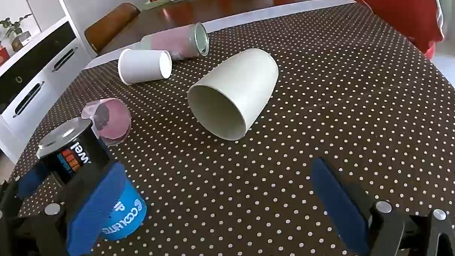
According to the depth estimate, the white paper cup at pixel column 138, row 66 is 411 mm from the camera.
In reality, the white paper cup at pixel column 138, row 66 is 59 mm wide.
